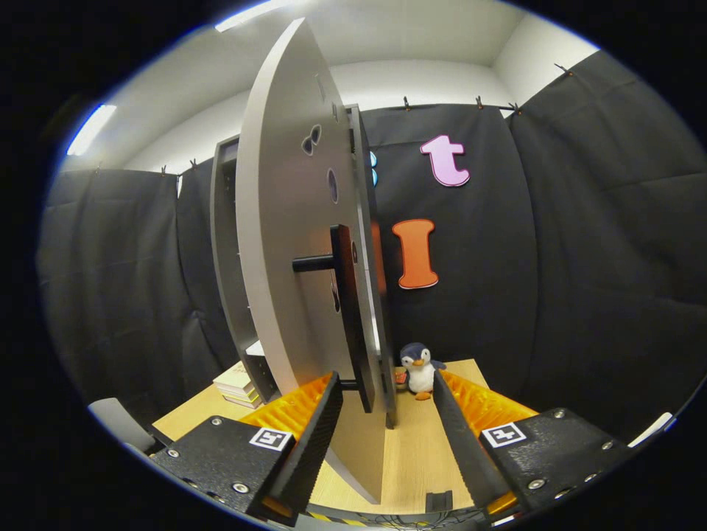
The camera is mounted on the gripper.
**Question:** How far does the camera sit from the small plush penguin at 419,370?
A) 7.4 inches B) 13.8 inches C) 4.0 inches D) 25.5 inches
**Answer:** D

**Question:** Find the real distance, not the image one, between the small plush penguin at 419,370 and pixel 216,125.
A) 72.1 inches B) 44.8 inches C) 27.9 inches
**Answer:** A

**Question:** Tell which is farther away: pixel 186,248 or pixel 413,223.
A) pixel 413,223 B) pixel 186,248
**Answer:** B

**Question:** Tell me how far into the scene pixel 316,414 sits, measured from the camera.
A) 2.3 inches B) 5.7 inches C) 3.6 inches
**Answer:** C

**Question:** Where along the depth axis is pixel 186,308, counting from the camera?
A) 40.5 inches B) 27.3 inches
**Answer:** A

